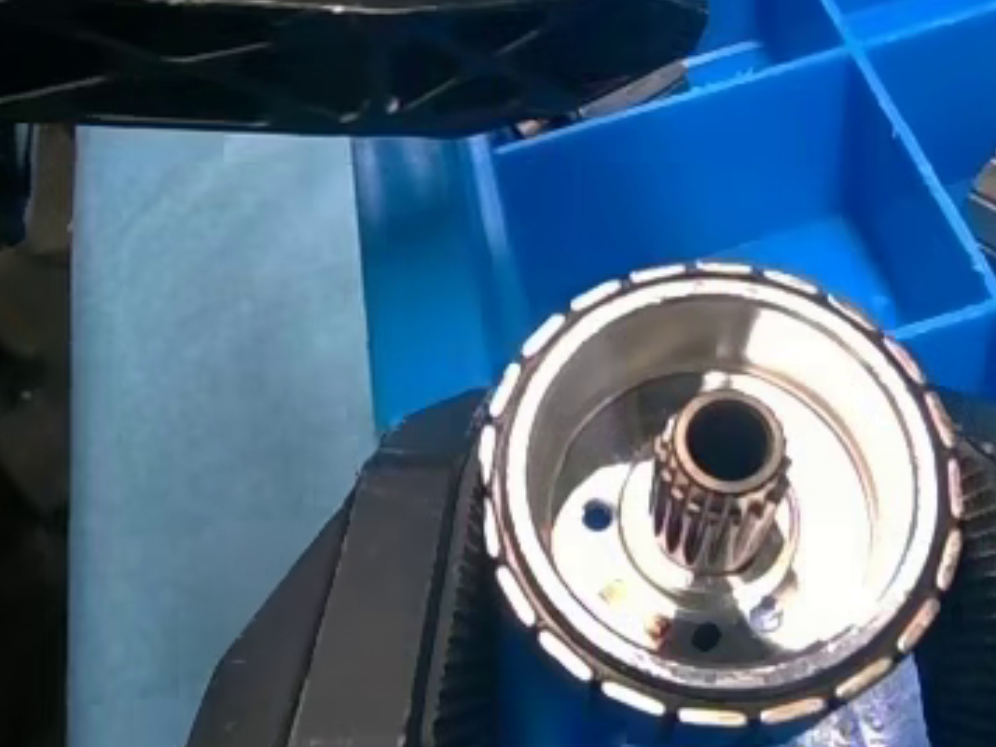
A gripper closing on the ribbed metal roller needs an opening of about 35 mm.
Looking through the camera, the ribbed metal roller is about 84 mm away.
